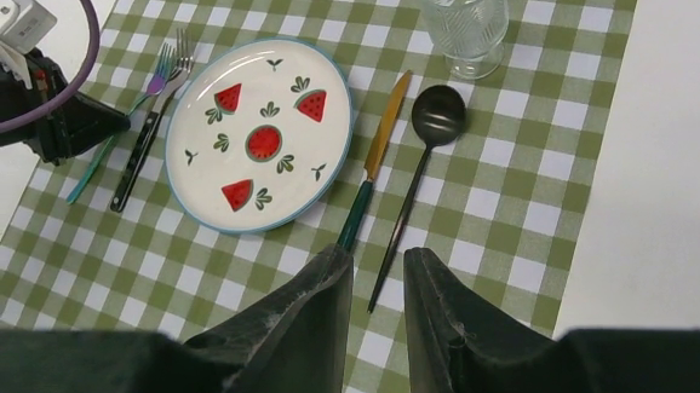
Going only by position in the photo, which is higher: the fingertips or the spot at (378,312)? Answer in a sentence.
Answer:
In the photo, the fingertips appear higher than the spot at (378,312).
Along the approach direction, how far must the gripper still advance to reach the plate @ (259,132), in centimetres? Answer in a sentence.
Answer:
Ignoring sideways offset, the plate @ (259,132) is ahead of the fingertips along the approach axis by 27.4 cm.
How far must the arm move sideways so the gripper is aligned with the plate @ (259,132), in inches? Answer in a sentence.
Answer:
The side offset from the fingertips to the plate @ (259,132) works out to 4.9 in to the left.
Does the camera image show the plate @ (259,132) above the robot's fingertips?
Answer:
Yes.
